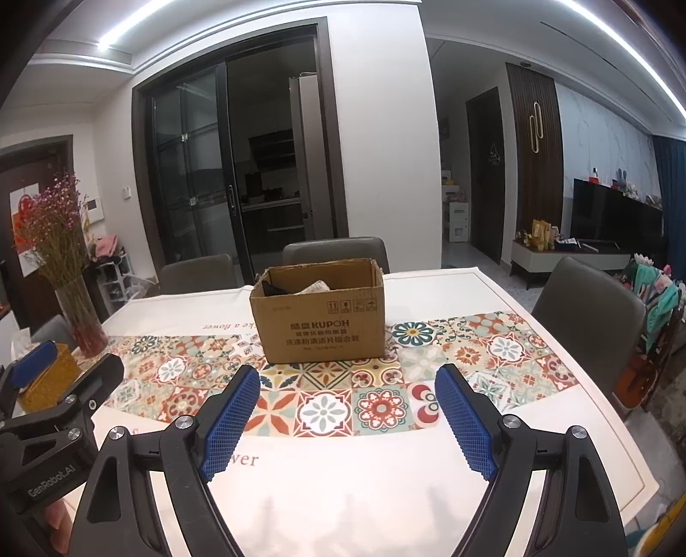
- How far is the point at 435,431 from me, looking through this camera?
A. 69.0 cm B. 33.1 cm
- B.
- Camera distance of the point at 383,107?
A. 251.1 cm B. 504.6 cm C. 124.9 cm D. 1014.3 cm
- C.
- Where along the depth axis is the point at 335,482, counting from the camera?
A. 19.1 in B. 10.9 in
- B.
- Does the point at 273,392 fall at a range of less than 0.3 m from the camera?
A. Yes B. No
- B.
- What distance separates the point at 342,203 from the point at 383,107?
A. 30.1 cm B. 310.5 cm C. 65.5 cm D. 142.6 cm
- C.
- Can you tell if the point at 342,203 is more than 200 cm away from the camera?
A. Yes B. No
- B.
